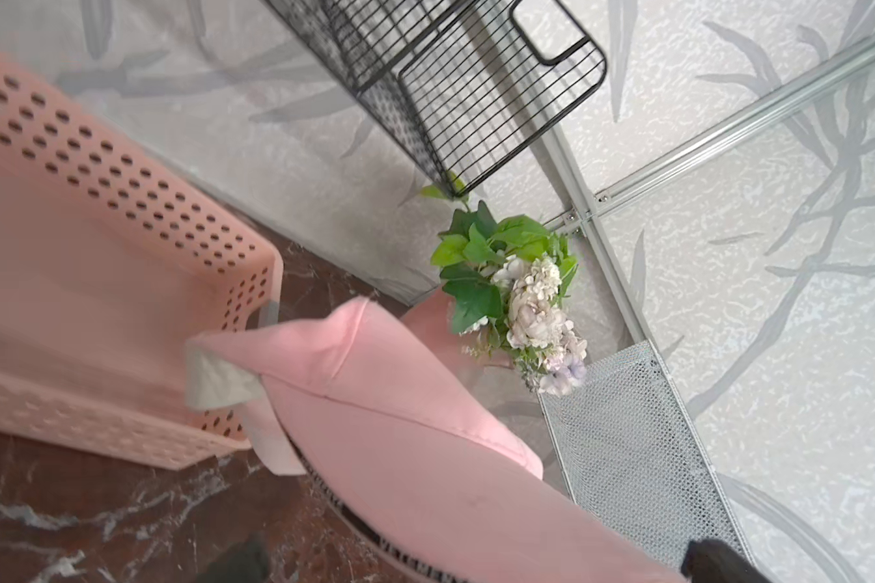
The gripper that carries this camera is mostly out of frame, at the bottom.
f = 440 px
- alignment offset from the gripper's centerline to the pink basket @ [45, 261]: Left by 13.1 inches, down by 1.2 inches.
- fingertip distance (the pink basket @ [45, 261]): 16.7 inches.
